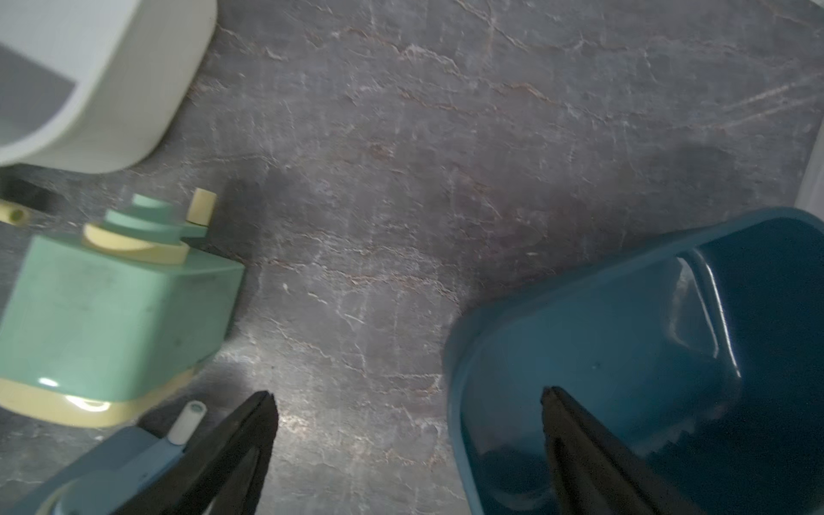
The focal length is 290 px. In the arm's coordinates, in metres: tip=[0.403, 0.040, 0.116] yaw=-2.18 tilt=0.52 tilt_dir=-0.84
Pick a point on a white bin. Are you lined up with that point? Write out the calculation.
White bin: at (98, 61)
Spot straight below the gripper: (387, 334)
Offset right in the picture ≈ -0.130 m
Offset up in the picture ≈ 0.125 m
Picture right, in the arm's axes = (cos(yaw), sin(yaw)) = (cos(-2.18), sin(-2.18)) = (-0.572, -0.820)
Picture up, in the arm's axes = (-sin(yaw), cos(yaw)) = (0.820, -0.572)
Move = offset right · picture right + offset up · picture up = -0.130 · (-0.572, -0.820) + 0.125 · (0.820, -0.572) = (0.177, 0.035) m
Goal = tip + move = (0.403, 0.040) + (0.177, 0.035) = (0.580, 0.075) m
Distance to move = √(0.177² + 0.035²) = 0.180 m
Lined up (within 0.02 m)? 0.180 ≥ 0.02, so no
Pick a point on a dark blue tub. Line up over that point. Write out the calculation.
Dark blue tub: at (679, 335)
Spot straight below the gripper: (387, 334)
Offset right in the picture ≈ 0.230 m
Offset up in the picture ≈ -0.005 m
Picture right, in the arm's axes = (cos(yaw), sin(yaw)) = (cos(-2.18), sin(-2.18)) = (-0.572, -0.820)
Picture up, in the arm's axes = (-sin(yaw), cos(yaw)) = (0.820, -0.572)
Move = offset right · picture right + offset up · picture up = 0.230 · (-0.572, -0.820) + (-0.005) · (0.820, -0.572) = (-0.136, -0.186) m
Goal = tip + move = (0.403, 0.040) + (-0.136, -0.186) = (0.267, -0.146) m
Distance to move = √((-0.136)² + (-0.186)²) = 0.230 m
Lined up to begin with (within 0.02 m)? 0.230 ≥ 0.02, so no
